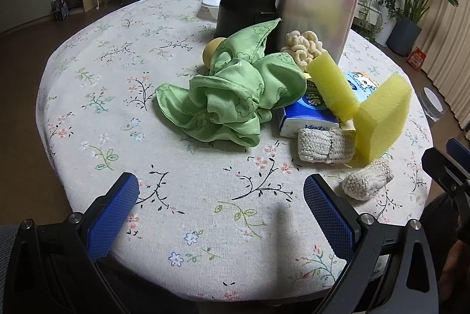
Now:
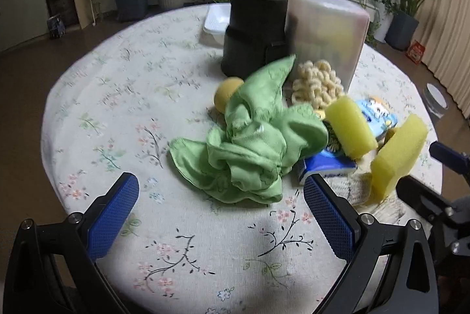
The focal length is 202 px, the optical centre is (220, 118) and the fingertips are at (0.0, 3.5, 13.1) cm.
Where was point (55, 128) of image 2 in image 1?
[52, 80]
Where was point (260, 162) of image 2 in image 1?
[235, 89]
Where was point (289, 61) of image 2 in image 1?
[274, 22]
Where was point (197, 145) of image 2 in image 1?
[181, 91]
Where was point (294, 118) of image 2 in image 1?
[273, 62]
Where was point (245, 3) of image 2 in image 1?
out of view
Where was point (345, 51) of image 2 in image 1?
[332, 24]
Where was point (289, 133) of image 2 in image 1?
[268, 75]
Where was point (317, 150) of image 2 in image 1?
[296, 96]
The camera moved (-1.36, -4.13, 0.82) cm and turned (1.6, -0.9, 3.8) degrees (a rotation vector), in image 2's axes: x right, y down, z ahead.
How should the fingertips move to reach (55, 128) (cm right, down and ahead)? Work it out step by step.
Same point in image 1: (52, 80)
Lens distortion: too large to triangulate
Depth ≈ 19.0 cm
Right of the camera ≈ -20.6 cm
Down from the camera ≈ 1.3 cm
Offset = (right, down, depth) − fingertips = (-20.6, 1.3, 19.0) − (0.0, 3.5, 13.1) = (-20.6, -2.2, 5.9) cm
Between the fingers? no
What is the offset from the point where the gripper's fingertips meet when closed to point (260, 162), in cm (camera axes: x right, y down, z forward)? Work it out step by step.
Same point in image 1: (235, 89)
Lens distortion: small
Corrected for the turn = (235, 89) rotated by (-1.6, 0.9, -3.8) degrees = (236, 94)
Parallax in y = 94 − 162 = -68 px
Pixels from centre = 94 − 118 = -24 px
Depth = (focal length × move down − pixels from centre × move ahead) / parallax = (202 × (-4.13) − (-24) × 0.82) / (-68) = (-834.26 − (-19.68)) / (-68) = -814.58 / (-68) = 12.0 cm
Right of the camera ≈ 2.5 cm
Down from the camera ≈ 2.7 cm
Offset = (right, down, depth) − fingertips = (2.5, 2.7, 12.0) − (0.0, 3.5, 13.1) = (2.5, -0.8, -1.1) cm
Between the fingers? maybe
